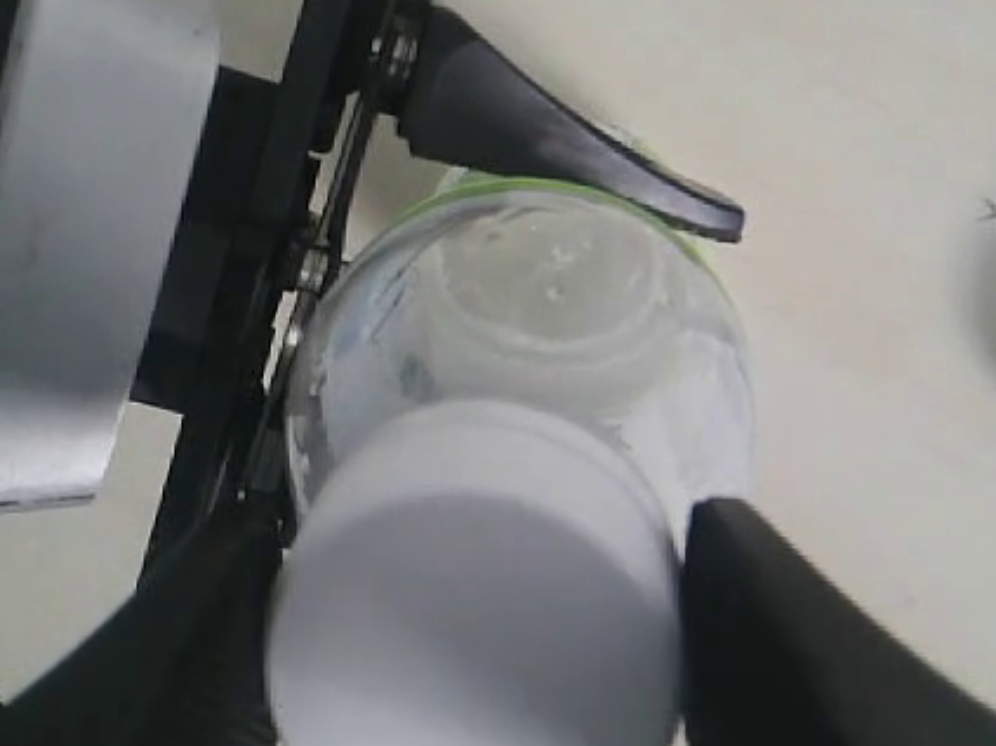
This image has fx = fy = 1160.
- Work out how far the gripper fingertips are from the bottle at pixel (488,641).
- 17 mm
